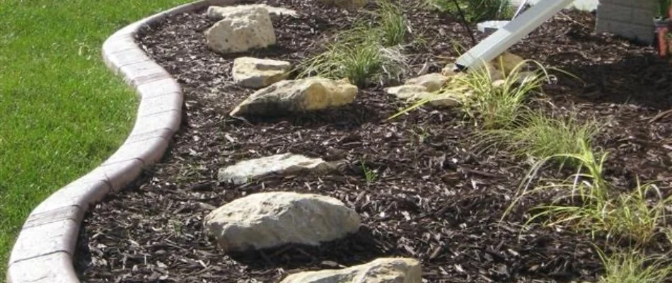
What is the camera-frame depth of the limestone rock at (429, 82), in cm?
605.1
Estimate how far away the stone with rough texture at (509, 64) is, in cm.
642.6
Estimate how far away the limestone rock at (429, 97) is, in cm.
575.0
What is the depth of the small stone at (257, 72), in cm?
636.7
